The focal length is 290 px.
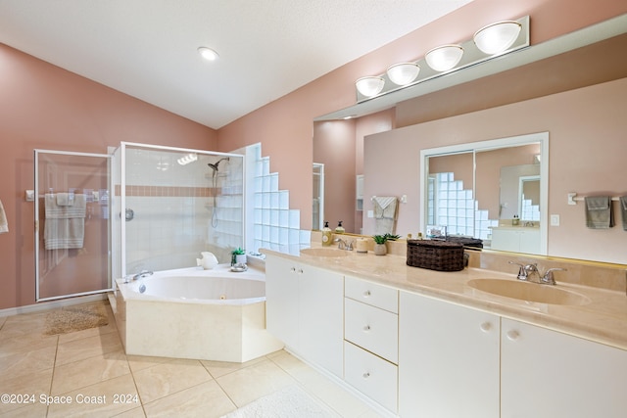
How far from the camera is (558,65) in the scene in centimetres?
142

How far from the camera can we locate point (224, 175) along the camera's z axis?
3.75 m

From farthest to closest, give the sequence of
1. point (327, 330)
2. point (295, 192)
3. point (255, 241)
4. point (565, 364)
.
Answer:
point (255, 241)
point (295, 192)
point (327, 330)
point (565, 364)

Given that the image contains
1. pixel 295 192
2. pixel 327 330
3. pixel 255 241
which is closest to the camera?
pixel 327 330

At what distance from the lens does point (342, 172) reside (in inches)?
98.7

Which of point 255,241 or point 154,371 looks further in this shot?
point 255,241

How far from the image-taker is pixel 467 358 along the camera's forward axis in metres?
1.15

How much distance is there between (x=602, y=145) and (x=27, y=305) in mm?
5104

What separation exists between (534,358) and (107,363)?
9.06 ft

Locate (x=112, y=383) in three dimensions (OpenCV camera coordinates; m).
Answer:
(-1.39, 1.20, 2.02)

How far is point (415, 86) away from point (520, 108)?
0.67 m

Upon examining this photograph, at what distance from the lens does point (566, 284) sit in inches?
53.0

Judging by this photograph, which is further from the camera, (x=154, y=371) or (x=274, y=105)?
(x=274, y=105)

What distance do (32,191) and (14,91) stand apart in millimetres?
1098

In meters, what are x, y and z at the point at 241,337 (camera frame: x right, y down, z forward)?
(-0.57, 1.01, 2.30)

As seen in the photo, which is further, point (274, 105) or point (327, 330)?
point (274, 105)

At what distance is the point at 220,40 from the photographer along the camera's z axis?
2.42 metres

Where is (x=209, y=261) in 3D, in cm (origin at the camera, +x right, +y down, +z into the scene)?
(-122, 62, 342)

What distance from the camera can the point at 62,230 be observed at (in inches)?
135

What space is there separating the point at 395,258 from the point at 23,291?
4.07m

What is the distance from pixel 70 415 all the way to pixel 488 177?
279cm

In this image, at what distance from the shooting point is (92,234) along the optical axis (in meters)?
3.67

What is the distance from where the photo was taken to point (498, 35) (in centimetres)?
153
